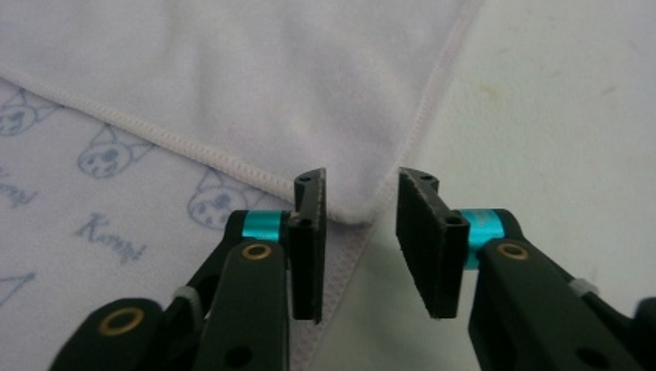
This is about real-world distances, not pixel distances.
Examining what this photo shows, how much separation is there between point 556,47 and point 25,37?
0.900 feet

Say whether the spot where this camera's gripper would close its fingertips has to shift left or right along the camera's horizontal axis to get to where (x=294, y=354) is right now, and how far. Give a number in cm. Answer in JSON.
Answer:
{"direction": "left", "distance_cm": 1.8}

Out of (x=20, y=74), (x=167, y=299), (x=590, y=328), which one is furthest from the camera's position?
(x=20, y=74)

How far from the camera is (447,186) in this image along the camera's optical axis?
124mm

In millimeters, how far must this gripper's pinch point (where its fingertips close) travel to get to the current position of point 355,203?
8

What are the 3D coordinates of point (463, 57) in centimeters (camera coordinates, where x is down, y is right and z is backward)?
(-6.3, 6.7, -16.3)

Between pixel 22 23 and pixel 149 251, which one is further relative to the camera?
pixel 22 23

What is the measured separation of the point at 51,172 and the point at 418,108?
150 millimetres

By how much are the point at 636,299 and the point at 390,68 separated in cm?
12.5

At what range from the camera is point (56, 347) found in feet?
0.314

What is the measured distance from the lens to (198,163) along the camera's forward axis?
0.131 metres

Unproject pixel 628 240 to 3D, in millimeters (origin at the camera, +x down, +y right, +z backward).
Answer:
(18, 102, -112)

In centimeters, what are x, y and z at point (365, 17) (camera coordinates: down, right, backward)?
(-9.2, 2.1, -18.2)

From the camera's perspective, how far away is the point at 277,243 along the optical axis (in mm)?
73

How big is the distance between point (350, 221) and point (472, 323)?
53 mm

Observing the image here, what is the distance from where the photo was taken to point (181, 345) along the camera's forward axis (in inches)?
2.27

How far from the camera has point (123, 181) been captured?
0.127 m

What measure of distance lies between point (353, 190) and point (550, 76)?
0.372ft

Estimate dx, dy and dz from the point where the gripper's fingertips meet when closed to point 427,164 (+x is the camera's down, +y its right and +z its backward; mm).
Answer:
(-17, 30, -17)

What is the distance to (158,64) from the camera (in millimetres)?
163

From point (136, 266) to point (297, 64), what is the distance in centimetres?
11.1

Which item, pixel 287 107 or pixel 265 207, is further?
pixel 287 107

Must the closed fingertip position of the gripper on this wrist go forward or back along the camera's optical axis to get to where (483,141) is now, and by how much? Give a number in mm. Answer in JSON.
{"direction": "forward", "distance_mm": 23}

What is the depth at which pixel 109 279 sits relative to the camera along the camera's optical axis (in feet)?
0.349

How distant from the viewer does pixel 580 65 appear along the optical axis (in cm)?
16.0

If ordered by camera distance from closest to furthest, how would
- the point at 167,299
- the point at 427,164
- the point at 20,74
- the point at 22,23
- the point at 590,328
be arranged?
the point at 590,328, the point at 167,299, the point at 427,164, the point at 20,74, the point at 22,23
